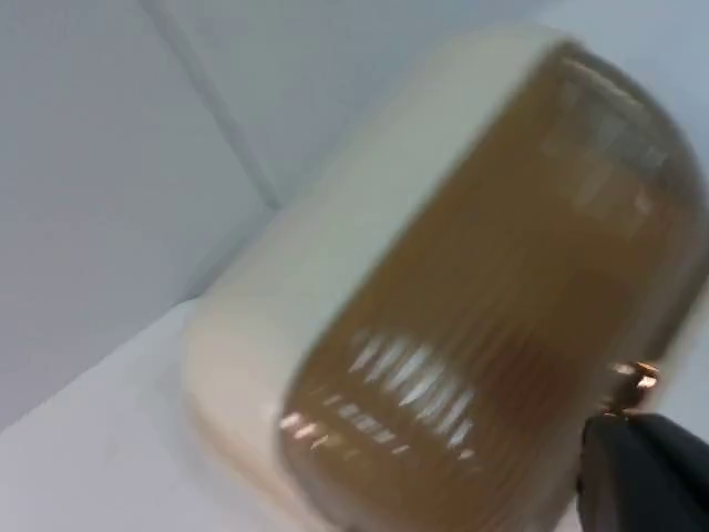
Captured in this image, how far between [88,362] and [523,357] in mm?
450

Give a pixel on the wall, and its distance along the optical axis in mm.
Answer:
(100, 167), 527 mm

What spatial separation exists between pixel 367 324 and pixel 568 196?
0.13m

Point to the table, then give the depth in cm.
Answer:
(89, 466), 59.2 cm

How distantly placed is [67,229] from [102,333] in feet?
0.41

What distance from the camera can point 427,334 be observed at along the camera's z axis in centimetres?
32.6

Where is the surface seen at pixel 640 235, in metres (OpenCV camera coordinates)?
(0.157, -0.024, 0.381)

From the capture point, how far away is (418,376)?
12.87 inches

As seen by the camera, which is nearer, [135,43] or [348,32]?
[135,43]

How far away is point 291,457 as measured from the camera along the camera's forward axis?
34.0cm

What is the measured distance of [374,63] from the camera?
0.64 meters

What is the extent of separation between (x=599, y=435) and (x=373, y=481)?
0.790 ft

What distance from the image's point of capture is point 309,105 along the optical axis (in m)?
0.62

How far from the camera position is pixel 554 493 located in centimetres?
37.8

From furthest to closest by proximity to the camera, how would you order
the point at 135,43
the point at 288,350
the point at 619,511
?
the point at 135,43 → the point at 288,350 → the point at 619,511

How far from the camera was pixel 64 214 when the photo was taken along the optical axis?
53.2 centimetres

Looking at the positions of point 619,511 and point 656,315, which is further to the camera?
point 656,315

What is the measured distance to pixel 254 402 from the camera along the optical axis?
335 millimetres

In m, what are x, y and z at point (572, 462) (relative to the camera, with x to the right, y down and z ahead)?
(0.118, 0.102, 0.378)
